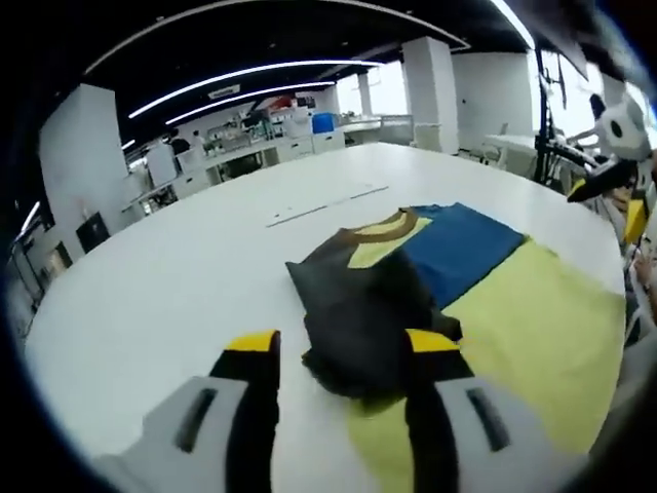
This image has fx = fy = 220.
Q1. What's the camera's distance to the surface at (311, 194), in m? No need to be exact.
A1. 0.51 m

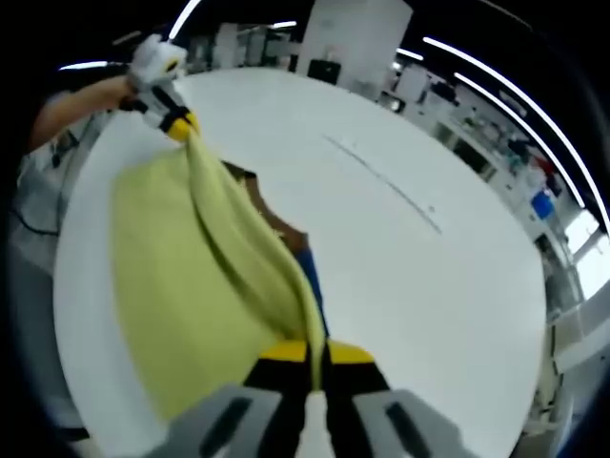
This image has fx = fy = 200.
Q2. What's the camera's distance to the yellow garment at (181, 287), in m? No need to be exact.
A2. 0.13 m

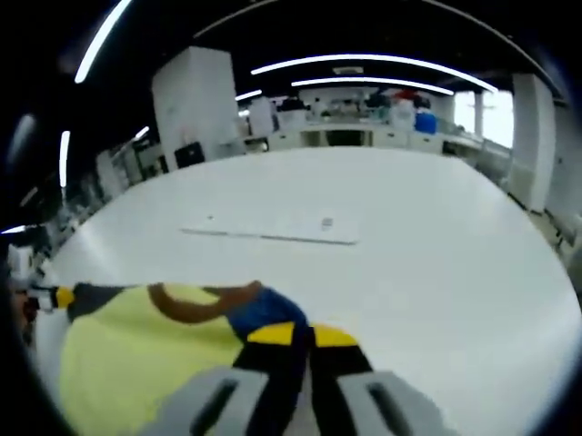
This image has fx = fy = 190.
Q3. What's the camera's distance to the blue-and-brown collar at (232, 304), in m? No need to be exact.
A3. 0.13 m

